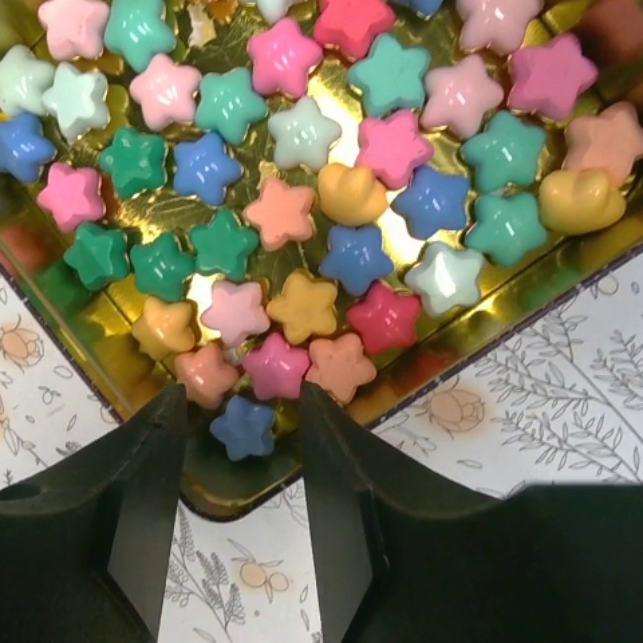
How wide is the blue star candy at (247, 426), for grasping purposes? Use a full sentence. Answer: The width across the blue star candy at (247, 426) works out to 22 millimeters.
Distance of the blue star candy at (247, 426) from the lens? Use a full sentence. Answer: From the lens, the blue star candy at (247, 426) is about 186 millimeters away.
